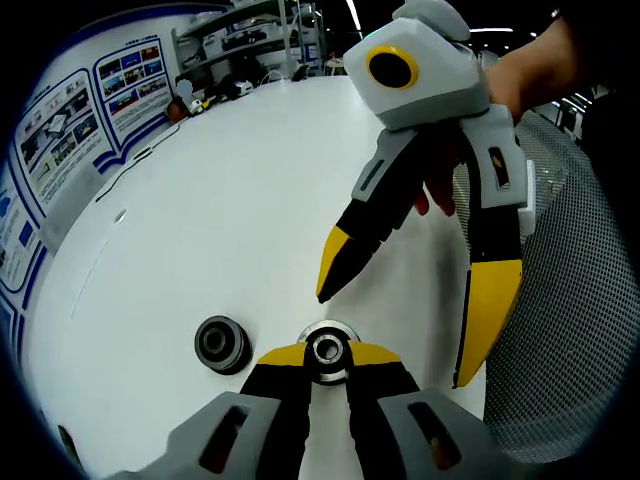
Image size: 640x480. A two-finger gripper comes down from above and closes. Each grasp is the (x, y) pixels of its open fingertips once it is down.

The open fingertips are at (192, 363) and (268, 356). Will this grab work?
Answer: Yes

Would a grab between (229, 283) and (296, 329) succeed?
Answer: No

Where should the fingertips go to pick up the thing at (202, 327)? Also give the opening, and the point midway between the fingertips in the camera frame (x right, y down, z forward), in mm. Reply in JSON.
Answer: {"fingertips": [[211, 384], [240, 311]], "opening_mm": 66, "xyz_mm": [-76, 78, 135]}

